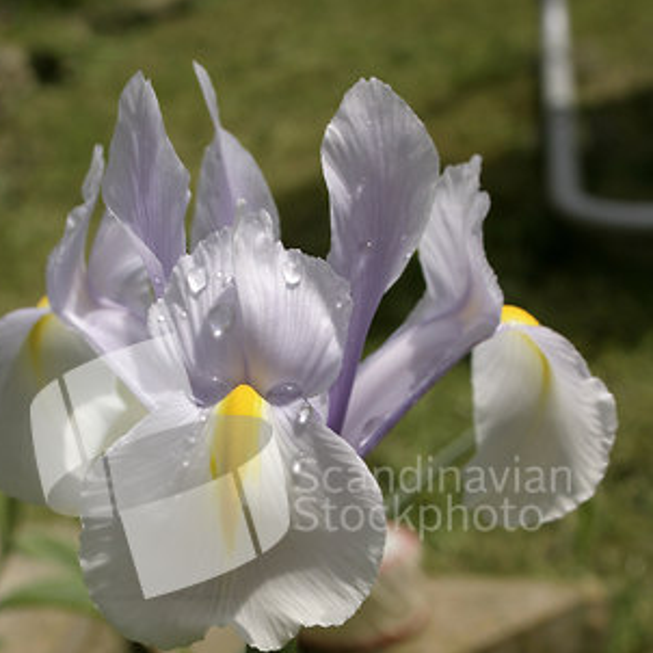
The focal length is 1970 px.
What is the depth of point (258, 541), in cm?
28.9
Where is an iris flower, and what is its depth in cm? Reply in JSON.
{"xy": [262, 372], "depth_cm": 29.6}
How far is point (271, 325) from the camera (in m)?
0.293
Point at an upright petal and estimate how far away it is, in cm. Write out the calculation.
Location: (375, 206)
Edge pixels: (340, 427), (383, 85)
Span in the image = √((383 - 340)² + (427 - 85)²) = 345 px
Actual span ≈ 5.5 cm
Distance = focal length · actual span / span in the image = 1970 · 5.5 / 345 = 31.4 cm
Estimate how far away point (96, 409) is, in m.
0.335
